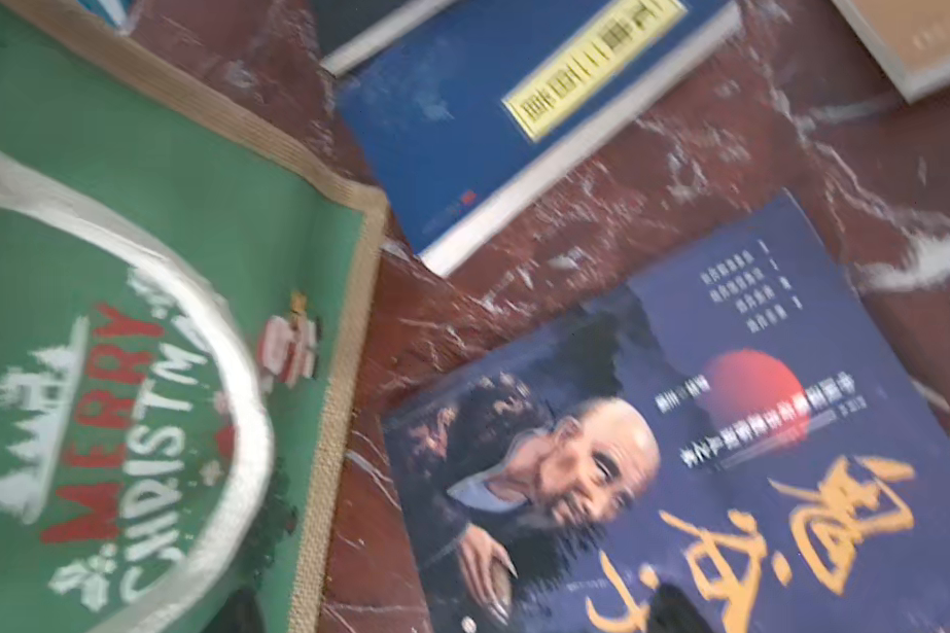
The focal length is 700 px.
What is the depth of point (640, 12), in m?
0.336
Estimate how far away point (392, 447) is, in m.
0.332
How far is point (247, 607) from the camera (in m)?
0.090
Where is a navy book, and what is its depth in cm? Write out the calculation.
Location: (704, 437)
Opposite edges: (418, 566), (917, 394)
Span in the image = sqrt((917 - 418)**2 + (566 - 394)**2) = 528 px
Actual span ~ 20.9 cm
Distance from the camera = focal length * actual span / span in the image = 700 * 20.9 / 528 = 27.7 cm
